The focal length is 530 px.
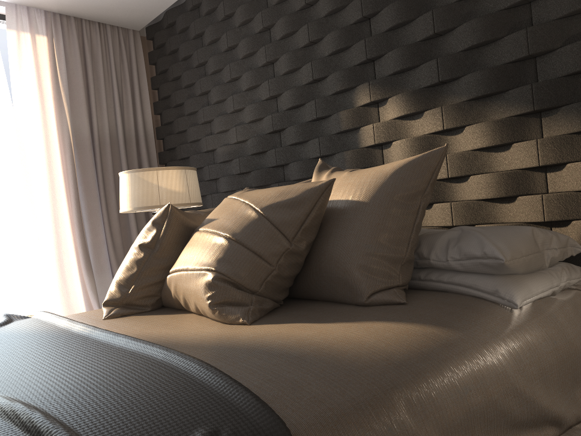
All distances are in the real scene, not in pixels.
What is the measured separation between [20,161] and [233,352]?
313cm

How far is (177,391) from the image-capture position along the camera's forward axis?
0.97 m

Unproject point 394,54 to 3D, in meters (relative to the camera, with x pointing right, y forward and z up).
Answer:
(0.46, 2.29, 0.72)

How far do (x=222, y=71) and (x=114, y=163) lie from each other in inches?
51.4

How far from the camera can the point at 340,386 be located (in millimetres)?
1026

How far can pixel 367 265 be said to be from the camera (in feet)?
5.14

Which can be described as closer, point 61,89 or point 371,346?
point 371,346

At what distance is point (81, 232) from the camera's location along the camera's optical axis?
3.91 metres

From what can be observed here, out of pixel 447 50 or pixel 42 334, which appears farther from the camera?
pixel 447 50

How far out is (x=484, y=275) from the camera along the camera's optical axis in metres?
1.53

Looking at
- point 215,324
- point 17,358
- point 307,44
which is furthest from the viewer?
point 307,44

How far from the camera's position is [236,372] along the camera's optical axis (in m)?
1.09

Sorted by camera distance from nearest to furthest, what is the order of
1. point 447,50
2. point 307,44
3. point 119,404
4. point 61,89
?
point 119,404 < point 447,50 < point 307,44 < point 61,89

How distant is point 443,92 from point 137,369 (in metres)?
1.63

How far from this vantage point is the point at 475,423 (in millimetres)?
1113

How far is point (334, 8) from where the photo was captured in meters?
2.58

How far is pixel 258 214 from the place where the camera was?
164 cm

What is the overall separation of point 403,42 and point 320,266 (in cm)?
119

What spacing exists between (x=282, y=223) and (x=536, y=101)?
3.30 ft

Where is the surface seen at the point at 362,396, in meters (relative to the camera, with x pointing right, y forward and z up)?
(0.14, 1.00, -0.34)

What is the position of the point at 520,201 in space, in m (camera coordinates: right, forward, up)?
(0.86, 1.88, 0.06)

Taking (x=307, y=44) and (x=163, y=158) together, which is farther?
(x=163, y=158)

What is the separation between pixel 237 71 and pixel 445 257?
215 centimetres
